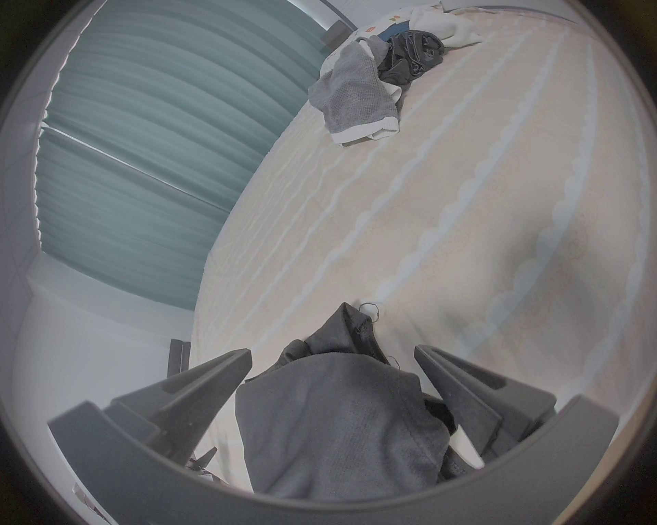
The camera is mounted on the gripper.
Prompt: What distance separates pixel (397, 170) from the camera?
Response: 18.8 centimetres

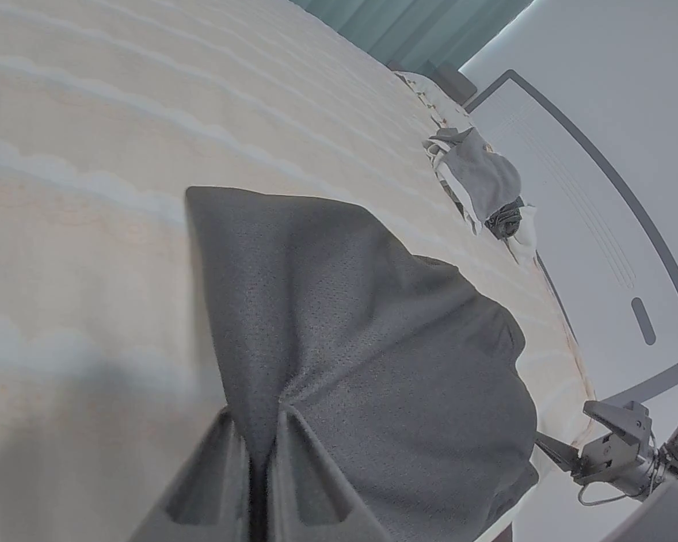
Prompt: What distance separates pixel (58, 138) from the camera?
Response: 9.2 centimetres

